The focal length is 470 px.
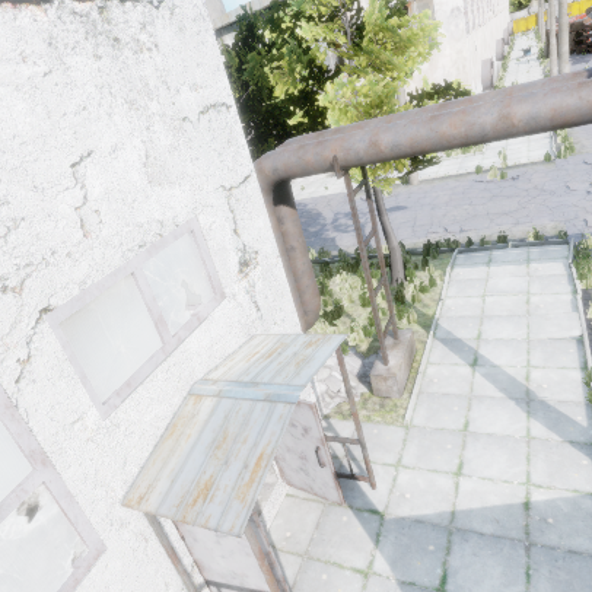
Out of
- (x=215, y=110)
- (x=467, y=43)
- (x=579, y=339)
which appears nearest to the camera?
(x=215, y=110)

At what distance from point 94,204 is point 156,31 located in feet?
8.51

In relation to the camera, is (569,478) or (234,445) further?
(569,478)

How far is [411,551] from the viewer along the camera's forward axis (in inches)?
271

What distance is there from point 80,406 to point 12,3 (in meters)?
3.84

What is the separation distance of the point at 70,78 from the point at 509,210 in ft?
52.7

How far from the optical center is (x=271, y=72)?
11879mm

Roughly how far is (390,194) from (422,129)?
16.0 meters

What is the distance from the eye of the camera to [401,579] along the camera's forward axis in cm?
657

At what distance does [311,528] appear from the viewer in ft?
25.0

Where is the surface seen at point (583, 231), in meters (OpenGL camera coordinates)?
(7.75, 1.76, -13.18)

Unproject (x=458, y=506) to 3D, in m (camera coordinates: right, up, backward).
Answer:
(2.49, -3.26, -7.37)

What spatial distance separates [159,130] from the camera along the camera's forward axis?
5.80m

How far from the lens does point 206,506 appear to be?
15.1 ft

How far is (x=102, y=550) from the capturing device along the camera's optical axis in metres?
4.82

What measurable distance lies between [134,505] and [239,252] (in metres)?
3.90

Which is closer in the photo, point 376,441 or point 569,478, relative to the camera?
point 569,478

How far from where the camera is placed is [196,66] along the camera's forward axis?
6.52m

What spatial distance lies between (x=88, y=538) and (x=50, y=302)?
8.11ft

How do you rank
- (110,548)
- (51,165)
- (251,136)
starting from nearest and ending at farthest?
(51,165) → (110,548) → (251,136)

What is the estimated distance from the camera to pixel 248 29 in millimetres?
12399

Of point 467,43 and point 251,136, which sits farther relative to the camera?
point 467,43

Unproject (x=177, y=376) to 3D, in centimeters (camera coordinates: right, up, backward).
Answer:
(-155, -104, -591)
